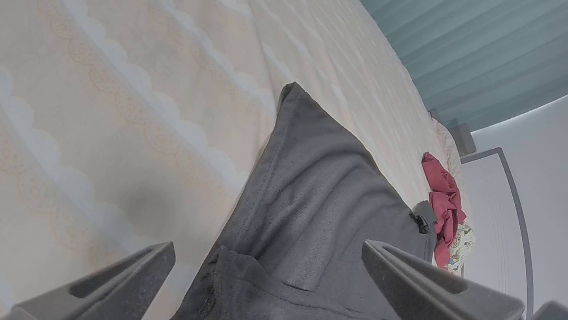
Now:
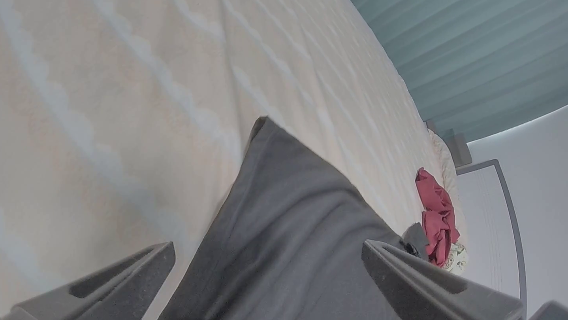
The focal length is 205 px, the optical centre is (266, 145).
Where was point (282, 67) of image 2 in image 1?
[300, 46]
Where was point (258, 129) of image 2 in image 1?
[286, 93]
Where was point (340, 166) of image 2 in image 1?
[354, 135]
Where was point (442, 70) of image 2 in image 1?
[445, 60]
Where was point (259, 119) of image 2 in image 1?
[287, 86]
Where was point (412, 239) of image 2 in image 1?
[422, 213]
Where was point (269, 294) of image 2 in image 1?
[304, 237]
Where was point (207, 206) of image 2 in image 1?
[250, 152]
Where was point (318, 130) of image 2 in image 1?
[334, 102]
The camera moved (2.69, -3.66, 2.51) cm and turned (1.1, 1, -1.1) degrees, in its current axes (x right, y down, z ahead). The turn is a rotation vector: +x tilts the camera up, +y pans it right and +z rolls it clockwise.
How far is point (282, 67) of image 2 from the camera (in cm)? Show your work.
Same point in image 1: (300, 46)
Lens distortion: too large to triangulate
Estimated depth: about 27.0 cm
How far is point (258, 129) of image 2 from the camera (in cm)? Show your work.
Same point in image 1: (286, 93)
Lens distortion: small
Corrected for the turn = (286, 93) rotated by (-1.1, -1, 1.1) degrees = (283, 98)
Parallax in y = 98 - 129 = -31 px
Pixels from centre = 98 - 145 = -47 px
Depth = (focal length * move down - pixels from centre * move ahead) / parallax = (205 * (-3.66) - (-47) * 2.51) / (-31) = (-750.3 - (-117.97)) / (-31) = -632.33 / (-31) = 20.4 cm
